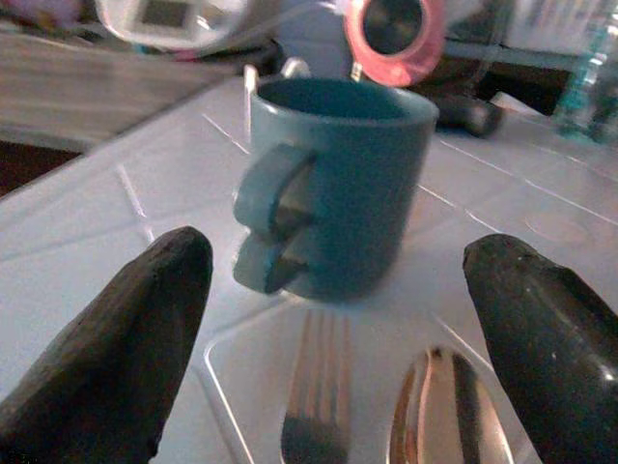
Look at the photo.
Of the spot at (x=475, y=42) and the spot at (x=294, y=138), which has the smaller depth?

The spot at (x=294, y=138)

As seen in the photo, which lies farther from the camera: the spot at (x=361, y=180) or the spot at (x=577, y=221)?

The spot at (x=577, y=221)

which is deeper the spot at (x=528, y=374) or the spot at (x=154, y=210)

The spot at (x=154, y=210)

